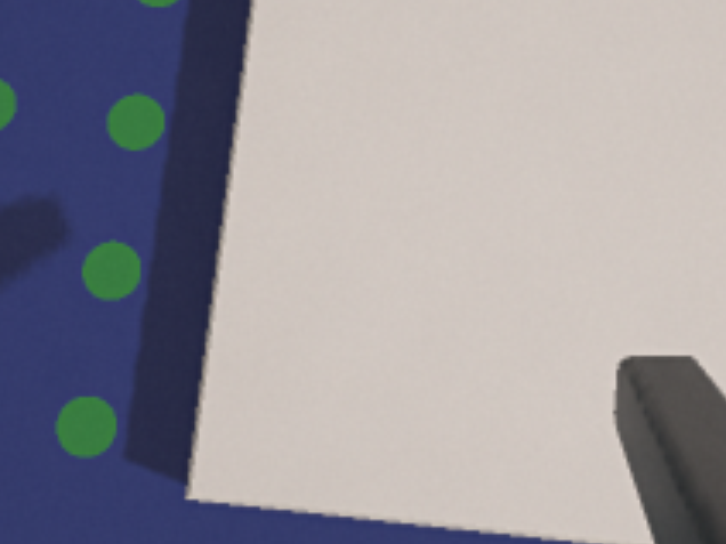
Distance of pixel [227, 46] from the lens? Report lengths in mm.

approximately 223 millimetres

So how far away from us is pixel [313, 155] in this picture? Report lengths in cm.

approximately 19.8 centimetres

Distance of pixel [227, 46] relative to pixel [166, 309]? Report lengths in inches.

approximately 2.0 inches

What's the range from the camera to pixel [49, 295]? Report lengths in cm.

approximately 21.7 centimetres

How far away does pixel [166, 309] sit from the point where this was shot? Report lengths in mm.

approximately 217 millimetres

